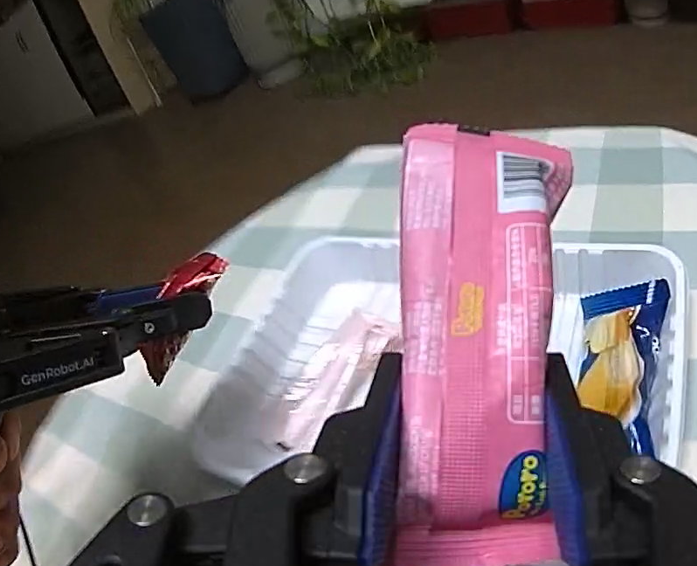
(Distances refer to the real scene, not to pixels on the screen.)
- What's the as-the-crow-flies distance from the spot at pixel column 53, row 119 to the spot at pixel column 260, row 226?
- 3.77 m
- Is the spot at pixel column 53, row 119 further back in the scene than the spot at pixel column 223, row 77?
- yes
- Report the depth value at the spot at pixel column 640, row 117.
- 1.19 m
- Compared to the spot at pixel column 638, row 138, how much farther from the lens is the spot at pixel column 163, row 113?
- 2.38 m
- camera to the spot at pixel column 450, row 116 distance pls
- 1.53 m
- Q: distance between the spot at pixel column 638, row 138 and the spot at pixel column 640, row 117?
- 0.97 m
